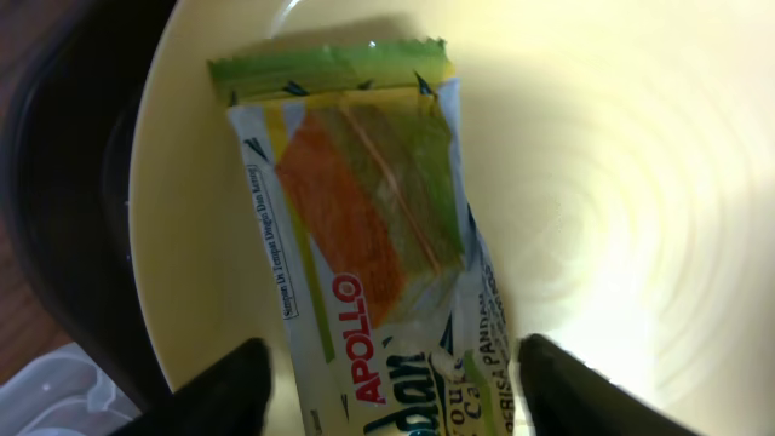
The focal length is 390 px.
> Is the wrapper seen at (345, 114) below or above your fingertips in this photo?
The wrapper seen at (345, 114) appears above the fingertips in the photo.
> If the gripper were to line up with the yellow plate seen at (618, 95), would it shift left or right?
Right, judging by the image.
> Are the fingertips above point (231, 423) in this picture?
Yep.
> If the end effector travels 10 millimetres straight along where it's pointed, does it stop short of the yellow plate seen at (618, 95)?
yep
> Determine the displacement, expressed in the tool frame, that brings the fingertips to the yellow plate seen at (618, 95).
Move 55 millimetres right, 58 millimetres up and 26 millimetres forward.
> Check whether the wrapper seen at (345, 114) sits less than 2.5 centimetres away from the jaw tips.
nope
